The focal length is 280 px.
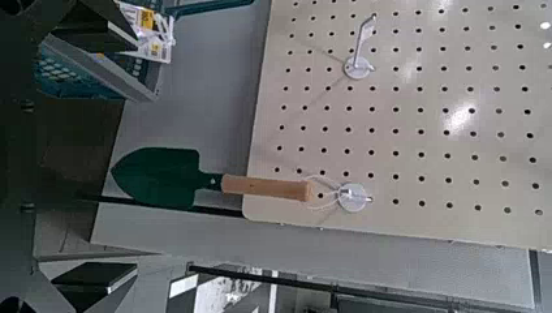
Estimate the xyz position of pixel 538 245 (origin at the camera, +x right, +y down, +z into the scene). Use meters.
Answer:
(0.271, 0.091, 0.290)

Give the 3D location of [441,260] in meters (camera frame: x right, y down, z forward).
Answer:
(0.195, 0.121, 0.331)

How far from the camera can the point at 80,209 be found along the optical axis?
1.410 feet

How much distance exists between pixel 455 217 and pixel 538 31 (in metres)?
0.256

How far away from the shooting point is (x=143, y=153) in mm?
296

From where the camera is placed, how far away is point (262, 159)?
0.371 metres

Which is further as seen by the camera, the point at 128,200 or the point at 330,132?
the point at 128,200

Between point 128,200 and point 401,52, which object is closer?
point 401,52

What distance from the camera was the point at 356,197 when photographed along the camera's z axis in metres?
0.333

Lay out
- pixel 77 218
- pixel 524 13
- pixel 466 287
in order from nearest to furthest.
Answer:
pixel 466 287 < pixel 524 13 < pixel 77 218

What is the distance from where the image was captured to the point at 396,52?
1.227ft

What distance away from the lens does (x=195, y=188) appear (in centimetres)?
28.8

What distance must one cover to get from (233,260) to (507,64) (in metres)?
0.427

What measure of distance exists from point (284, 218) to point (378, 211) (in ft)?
0.363

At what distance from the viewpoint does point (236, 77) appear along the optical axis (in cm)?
45.7

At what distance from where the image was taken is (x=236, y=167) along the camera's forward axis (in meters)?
0.416

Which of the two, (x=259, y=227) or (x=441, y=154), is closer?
(x=441, y=154)

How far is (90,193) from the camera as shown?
44.4 cm

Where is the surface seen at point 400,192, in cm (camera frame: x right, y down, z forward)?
(14.4, 4.0, 32.8)

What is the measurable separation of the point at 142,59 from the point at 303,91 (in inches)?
8.39

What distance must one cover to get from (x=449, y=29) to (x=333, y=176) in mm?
250

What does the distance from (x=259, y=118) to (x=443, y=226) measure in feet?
0.847

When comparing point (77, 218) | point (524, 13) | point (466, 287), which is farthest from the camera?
point (77, 218)
